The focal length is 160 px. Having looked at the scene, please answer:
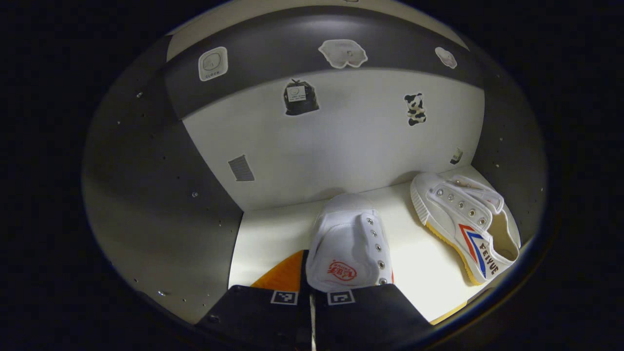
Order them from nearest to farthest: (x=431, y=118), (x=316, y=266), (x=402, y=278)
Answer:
1. (x=316, y=266)
2. (x=402, y=278)
3. (x=431, y=118)

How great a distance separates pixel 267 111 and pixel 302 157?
2.82 inches

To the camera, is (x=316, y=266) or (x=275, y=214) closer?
(x=316, y=266)

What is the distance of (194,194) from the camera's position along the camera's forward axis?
143mm

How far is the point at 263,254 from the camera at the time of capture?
184mm

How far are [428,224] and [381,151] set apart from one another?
13.1 cm

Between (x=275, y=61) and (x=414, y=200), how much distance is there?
0.260m

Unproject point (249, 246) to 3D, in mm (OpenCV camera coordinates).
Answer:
(-92, 117, 197)

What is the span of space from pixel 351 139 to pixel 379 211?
124mm

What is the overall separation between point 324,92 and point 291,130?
5.7 cm

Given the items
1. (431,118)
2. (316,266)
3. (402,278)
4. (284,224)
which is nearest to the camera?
(316,266)

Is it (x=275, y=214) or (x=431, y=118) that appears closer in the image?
(x=431, y=118)

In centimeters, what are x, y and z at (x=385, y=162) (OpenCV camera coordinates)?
(10.1, -2.2, 19.4)

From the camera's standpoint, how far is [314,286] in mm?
79

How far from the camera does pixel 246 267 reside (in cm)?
16.7

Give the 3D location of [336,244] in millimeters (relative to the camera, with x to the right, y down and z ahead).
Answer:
(20, 65, 118)

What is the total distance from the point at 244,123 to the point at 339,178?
0.142m

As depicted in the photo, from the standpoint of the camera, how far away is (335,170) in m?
0.199

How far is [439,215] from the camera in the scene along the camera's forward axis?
137 mm

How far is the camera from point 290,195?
22.7 cm

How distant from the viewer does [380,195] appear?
9.04 inches

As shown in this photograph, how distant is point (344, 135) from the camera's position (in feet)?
0.545

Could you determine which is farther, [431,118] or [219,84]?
[431,118]
